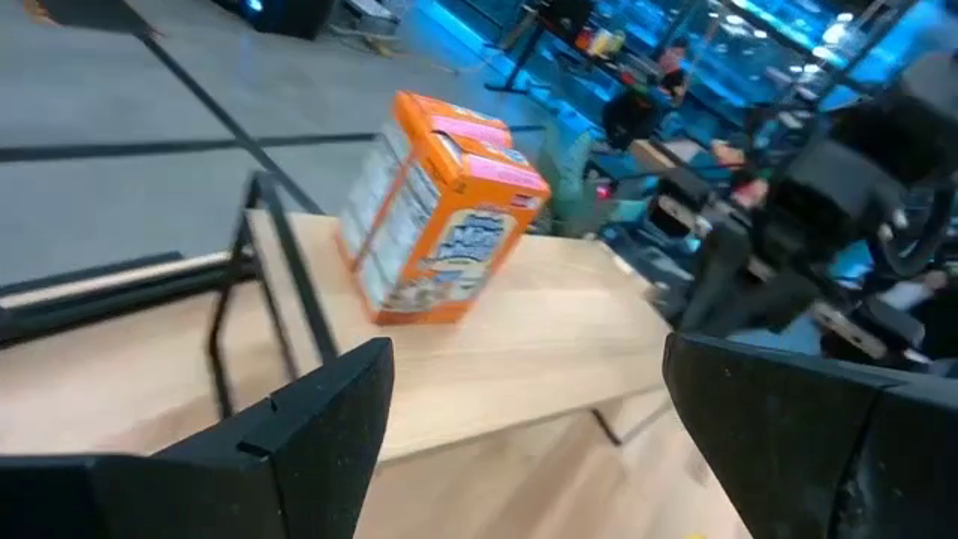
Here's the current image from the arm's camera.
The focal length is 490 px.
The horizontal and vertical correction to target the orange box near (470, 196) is 18 mm to the left and 5 mm up.
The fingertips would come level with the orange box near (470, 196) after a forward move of 167 mm.
